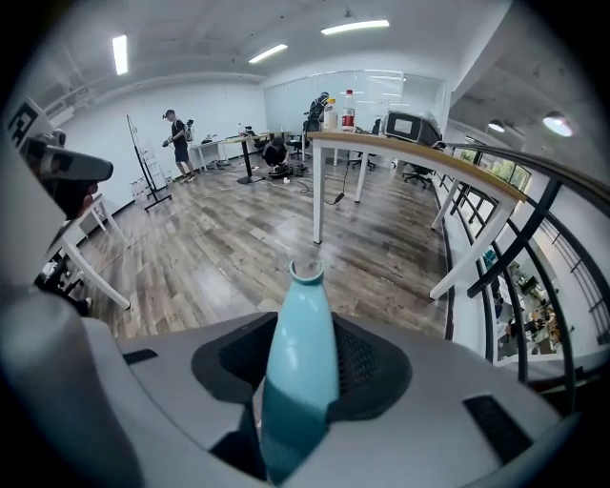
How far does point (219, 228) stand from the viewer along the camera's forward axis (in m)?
1.337

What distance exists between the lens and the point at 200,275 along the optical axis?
35.92 inches

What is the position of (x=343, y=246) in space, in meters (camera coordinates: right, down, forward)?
(0.311, 0.033, 1.113)

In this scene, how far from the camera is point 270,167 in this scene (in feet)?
8.274

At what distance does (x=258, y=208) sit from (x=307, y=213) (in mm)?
574

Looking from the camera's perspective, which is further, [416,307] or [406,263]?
[406,263]

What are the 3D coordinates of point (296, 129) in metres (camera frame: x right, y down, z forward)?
(-0.229, -3.578, 3.881)

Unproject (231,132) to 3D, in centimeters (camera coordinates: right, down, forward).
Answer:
(-237.2, -358.6, 372.3)

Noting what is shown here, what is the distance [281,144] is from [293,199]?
48.10 inches

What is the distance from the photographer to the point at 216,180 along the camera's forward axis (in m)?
2.605

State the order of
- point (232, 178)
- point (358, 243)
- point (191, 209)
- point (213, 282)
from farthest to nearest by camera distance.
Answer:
point (232, 178), point (191, 209), point (358, 243), point (213, 282)

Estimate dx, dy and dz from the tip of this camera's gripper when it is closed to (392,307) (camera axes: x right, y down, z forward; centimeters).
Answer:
(52.2, 32.8, 62.0)

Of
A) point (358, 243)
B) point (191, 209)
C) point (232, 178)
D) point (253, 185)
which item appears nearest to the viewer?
point (358, 243)

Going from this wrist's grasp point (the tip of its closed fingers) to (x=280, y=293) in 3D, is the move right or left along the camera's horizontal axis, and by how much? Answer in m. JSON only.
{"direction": "left", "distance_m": 0.133}

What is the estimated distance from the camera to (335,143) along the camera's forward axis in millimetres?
602

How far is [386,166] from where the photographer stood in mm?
3236

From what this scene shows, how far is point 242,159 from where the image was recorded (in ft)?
13.560

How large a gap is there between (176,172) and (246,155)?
2926mm

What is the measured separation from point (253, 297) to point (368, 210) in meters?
1.434

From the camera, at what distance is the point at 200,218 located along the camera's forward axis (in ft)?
4.922

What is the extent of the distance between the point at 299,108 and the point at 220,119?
2.462 m

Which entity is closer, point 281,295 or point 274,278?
point 281,295

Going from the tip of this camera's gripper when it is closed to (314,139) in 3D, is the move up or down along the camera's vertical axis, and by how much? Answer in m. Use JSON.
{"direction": "up", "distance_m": 0.578}

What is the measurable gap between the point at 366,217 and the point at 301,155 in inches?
136.77

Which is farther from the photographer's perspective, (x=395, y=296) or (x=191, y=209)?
(x=191, y=209)

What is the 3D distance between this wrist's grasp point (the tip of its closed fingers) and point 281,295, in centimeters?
76.6

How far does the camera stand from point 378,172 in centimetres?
280.0
